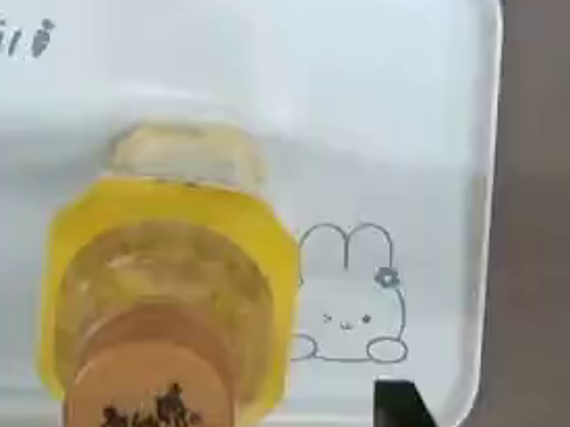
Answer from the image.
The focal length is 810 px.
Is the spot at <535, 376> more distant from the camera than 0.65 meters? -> No.
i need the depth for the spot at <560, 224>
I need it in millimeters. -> ~368 millimeters.
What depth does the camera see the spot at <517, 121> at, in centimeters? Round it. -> ~36 centimeters.
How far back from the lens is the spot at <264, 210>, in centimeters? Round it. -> ~20 centimeters.
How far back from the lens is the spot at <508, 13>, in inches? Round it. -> ~14 inches.
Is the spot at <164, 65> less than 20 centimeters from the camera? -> No.
